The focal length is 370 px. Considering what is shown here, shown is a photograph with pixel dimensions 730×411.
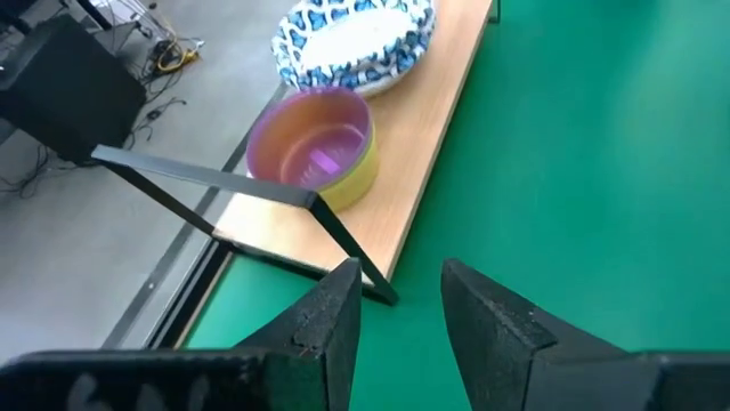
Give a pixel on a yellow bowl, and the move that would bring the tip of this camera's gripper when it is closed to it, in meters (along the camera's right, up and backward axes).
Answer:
(359, 171), offset (-0.017, 0.051, -0.212)

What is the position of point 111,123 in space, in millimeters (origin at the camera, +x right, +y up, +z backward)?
(-1439, 477, -2048)

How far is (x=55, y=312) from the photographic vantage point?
5.338 feet

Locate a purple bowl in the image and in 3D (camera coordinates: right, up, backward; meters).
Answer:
(308, 135), at (-0.062, 0.076, -0.383)

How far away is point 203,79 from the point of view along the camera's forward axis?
7.346 ft

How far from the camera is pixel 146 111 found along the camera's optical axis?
2.243 meters

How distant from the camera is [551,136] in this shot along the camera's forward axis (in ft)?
1.223

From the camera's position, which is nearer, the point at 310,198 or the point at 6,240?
the point at 310,198

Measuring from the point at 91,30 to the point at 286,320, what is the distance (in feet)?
12.158

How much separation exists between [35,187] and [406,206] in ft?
8.981

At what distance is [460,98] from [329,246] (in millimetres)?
240

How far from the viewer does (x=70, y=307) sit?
161.4cm

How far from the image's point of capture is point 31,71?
1.684m

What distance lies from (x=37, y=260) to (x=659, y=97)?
8.136 feet

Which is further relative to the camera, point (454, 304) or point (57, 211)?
point (57, 211)

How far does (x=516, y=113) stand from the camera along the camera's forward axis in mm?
401

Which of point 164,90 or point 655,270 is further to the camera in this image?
point 164,90

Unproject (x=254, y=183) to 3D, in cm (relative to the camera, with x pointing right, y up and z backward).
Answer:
(-6.3, 1.4, -20.4)

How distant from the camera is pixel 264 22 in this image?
94.17 inches
